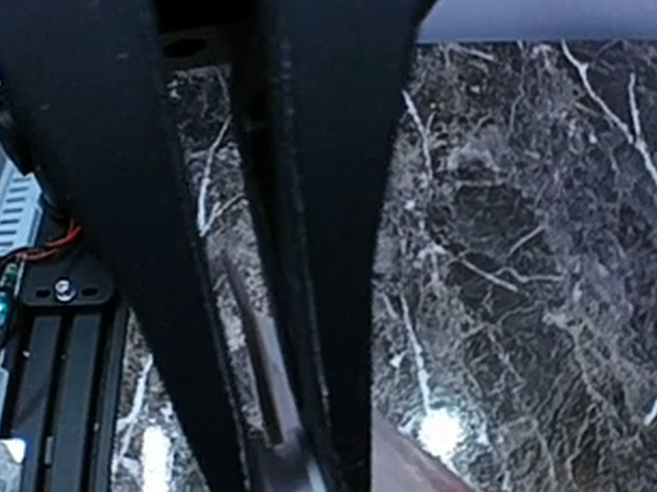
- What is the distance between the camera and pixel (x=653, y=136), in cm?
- About 54.8 centimeters.
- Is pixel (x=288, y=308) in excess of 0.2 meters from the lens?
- No.
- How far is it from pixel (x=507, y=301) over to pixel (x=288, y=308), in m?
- About 0.392 meters.
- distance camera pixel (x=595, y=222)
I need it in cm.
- About 50.0 centimeters.
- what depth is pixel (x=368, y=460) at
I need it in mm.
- About 91 millimeters.
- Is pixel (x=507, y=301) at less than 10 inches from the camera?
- No.
